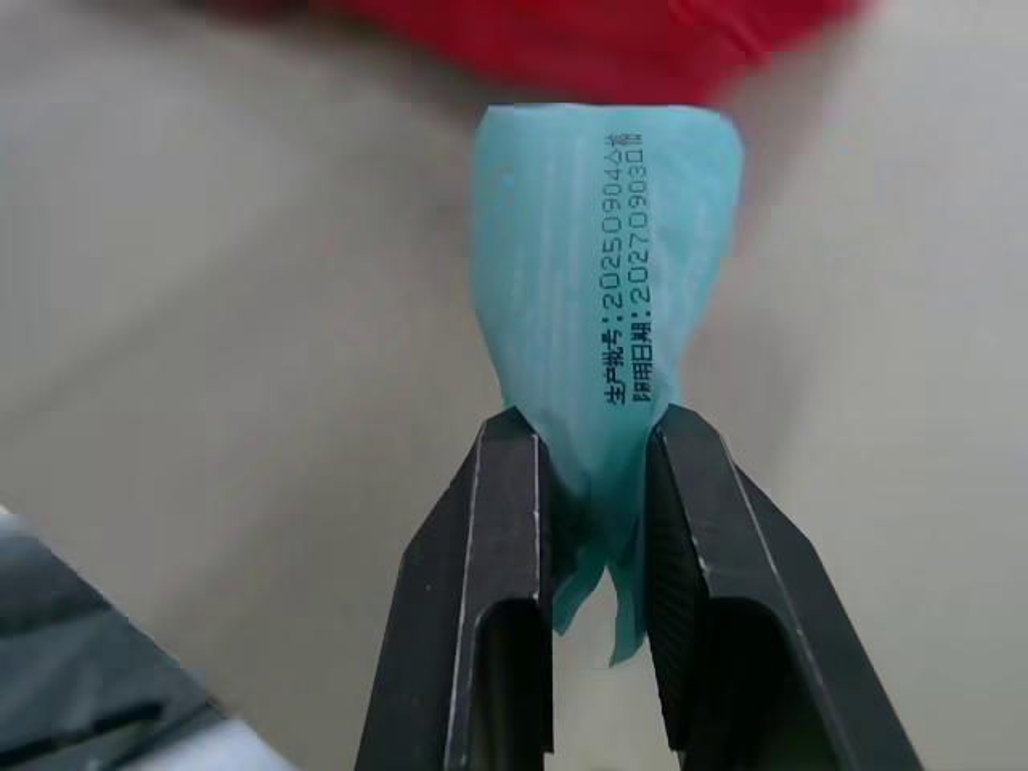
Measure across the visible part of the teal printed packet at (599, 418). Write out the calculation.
True size ≈ 7.3 cm
Edge pixels: (594, 591), (609, 106)
Size in the image = √((609 − 594)² + (591 − 106)²) = 485 px
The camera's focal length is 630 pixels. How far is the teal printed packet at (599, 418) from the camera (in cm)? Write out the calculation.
Distance = focal length × true size ÷ size in the image = 630 × 7.3 ÷ 485 = 9.5 cm
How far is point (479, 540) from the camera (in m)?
0.064
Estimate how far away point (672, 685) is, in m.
0.067
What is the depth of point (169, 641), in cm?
14.8
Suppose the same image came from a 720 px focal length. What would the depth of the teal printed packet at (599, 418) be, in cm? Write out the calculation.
Distance = focal length × true size ÷ size in the image = 720 × 7.3 ÷ 485 = 10.8 cm
